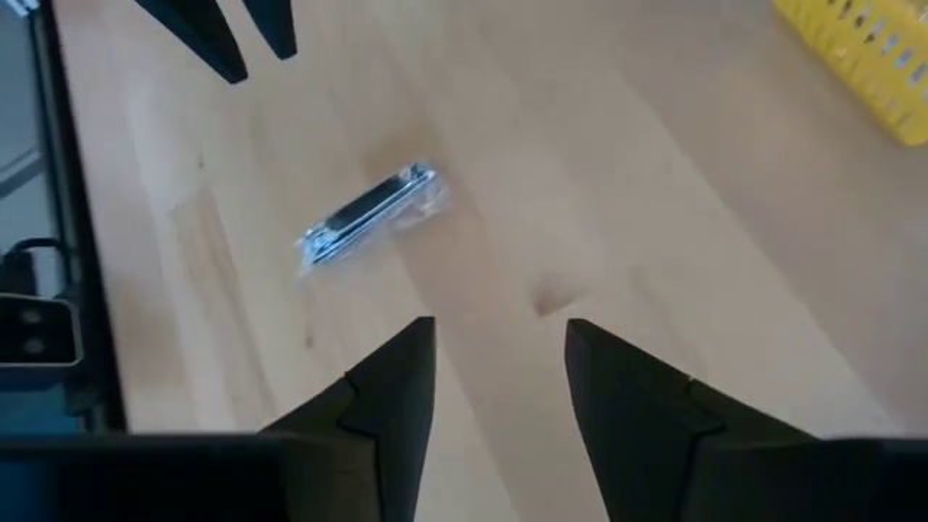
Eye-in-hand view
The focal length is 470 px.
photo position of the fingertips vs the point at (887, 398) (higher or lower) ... higher
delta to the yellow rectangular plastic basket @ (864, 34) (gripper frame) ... right 0.137 m, up 0.073 m, forward 0.094 m
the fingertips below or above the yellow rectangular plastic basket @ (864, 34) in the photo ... below
